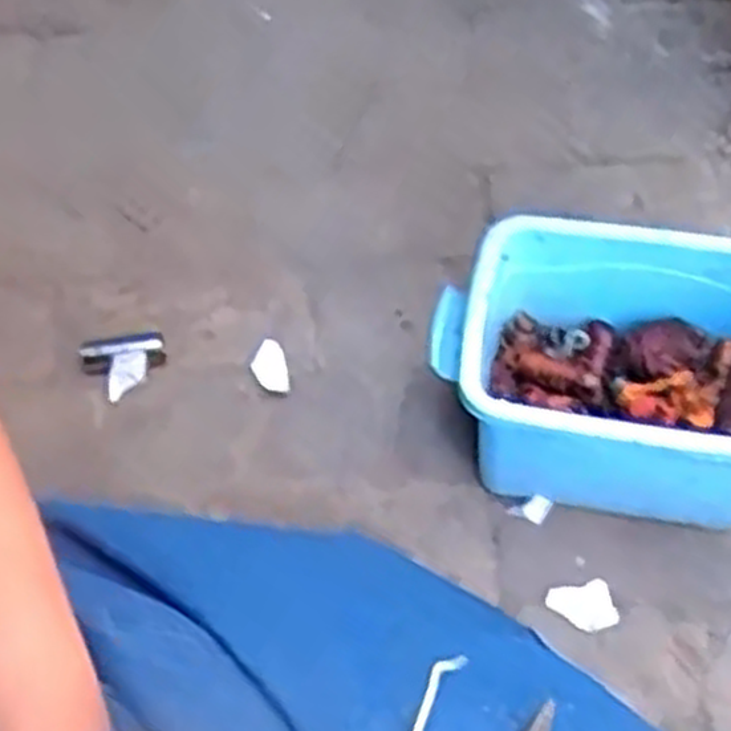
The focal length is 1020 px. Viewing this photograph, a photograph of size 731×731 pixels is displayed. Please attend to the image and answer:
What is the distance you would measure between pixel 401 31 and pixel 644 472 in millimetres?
644

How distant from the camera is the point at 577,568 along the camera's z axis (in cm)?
82.4

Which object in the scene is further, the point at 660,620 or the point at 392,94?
the point at 392,94

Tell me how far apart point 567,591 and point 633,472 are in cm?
12.4

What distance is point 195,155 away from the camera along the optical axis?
110.3 centimetres

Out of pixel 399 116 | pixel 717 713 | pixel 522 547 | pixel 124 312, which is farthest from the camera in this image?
pixel 399 116

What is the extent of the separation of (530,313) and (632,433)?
0.21m

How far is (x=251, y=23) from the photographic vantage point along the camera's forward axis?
3.981 ft

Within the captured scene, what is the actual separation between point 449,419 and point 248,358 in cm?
20.1

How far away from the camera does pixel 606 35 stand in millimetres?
1169

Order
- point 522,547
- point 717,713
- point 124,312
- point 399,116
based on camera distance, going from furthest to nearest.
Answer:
point 399,116, point 124,312, point 522,547, point 717,713

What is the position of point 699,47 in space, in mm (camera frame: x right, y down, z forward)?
(360, -340, 1134)

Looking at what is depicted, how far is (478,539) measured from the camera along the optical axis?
849mm

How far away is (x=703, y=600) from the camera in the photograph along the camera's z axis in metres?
0.79

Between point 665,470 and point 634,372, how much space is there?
122mm

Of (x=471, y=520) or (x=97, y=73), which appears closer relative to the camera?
(x=471, y=520)

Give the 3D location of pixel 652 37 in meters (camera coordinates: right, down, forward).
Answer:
(0.316, -0.359, 1.161)

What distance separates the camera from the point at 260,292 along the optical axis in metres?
1.03

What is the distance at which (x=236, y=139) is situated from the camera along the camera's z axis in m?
1.13

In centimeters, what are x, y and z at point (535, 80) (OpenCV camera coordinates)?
(17.8, -29.8, 110.3)

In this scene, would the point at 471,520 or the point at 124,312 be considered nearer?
the point at 471,520

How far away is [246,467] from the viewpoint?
90.6 centimetres

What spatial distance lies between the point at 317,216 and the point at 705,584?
0.51 metres
